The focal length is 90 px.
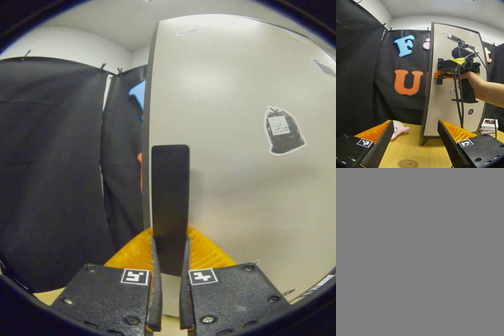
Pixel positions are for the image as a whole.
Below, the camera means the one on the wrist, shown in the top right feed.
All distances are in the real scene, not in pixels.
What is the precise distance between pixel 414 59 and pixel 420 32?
1.609 feet

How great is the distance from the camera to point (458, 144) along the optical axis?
0.07 m

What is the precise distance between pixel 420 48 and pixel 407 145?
107.2 cm

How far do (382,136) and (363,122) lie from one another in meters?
0.96

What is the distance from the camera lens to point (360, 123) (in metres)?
0.70

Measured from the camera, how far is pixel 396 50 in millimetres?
979

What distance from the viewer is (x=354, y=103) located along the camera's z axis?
675 mm

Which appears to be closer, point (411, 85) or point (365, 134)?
point (365, 134)

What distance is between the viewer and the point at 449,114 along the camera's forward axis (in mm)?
429

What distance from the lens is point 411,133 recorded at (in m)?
0.61

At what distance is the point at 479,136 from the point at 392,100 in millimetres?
914

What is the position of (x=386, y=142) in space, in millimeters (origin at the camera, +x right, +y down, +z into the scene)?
(-47, 95, 94)

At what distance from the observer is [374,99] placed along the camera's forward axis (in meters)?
0.91

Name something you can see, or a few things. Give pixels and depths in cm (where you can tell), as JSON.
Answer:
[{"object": "wooden table", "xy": [419, 148], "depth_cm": 41.0}, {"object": "pink plush toy", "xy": [398, 129], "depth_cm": 53.6}, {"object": "tall beige cabinet", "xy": [441, 104], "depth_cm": 43.4}, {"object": "round brown coaster", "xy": [408, 164]}]

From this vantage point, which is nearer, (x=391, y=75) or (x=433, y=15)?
(x=391, y=75)

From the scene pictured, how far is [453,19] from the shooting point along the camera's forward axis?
131.2 cm

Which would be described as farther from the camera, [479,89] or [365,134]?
[479,89]

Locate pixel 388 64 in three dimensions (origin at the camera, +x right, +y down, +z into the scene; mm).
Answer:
(-356, -241, 928)
